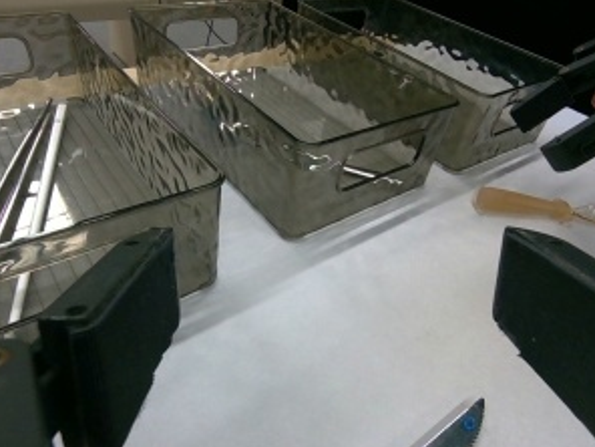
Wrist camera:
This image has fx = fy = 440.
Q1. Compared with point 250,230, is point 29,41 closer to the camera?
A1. no

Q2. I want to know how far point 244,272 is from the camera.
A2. 0.270m

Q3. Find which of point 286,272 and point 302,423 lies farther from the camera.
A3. point 286,272

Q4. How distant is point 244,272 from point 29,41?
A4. 0.265m

